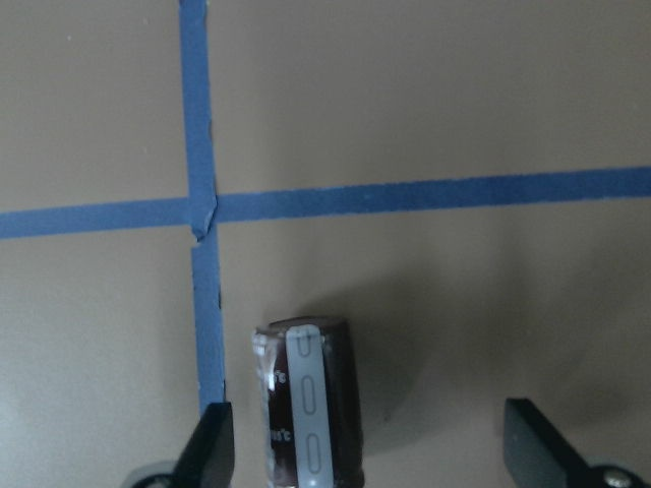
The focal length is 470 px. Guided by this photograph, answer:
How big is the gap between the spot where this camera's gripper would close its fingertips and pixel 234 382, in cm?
4.6

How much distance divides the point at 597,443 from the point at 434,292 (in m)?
0.070

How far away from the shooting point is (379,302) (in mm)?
158

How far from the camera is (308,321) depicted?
0.144m

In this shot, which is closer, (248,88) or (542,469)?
(542,469)

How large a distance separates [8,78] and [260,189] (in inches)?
4.19

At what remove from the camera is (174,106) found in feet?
0.550

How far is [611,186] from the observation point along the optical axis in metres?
0.149

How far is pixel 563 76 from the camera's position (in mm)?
152

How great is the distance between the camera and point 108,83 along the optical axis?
0.171m

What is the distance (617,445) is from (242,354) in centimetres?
12.6

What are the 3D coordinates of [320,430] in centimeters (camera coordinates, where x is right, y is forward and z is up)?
(-0.3, 13.2, -5.2)

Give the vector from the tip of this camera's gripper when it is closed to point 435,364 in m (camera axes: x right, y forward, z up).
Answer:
(0.023, -0.004, 0.018)

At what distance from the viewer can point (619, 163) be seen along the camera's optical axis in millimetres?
150

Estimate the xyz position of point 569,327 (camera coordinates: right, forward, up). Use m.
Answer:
(0.077, 0.151, -0.027)

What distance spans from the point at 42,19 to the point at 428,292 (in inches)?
6.80

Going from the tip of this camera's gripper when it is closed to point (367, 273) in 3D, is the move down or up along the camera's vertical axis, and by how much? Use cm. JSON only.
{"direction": "up", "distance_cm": 4.8}

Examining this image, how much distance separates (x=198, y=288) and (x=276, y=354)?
4.8cm

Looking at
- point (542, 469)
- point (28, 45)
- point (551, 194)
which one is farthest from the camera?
point (28, 45)

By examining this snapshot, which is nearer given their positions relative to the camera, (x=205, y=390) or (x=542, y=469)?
(x=542, y=469)

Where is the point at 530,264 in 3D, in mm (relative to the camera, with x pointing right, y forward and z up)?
(65, 153, -7)

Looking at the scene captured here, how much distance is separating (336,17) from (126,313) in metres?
0.128

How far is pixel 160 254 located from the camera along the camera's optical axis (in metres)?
0.168

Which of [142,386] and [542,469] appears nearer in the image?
[542,469]

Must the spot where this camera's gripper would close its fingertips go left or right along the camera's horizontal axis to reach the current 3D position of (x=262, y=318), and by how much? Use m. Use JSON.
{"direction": "left", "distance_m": 0.035}

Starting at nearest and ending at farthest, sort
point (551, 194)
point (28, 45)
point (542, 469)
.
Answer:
1. point (542, 469)
2. point (551, 194)
3. point (28, 45)

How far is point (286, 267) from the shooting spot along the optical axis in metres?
0.162
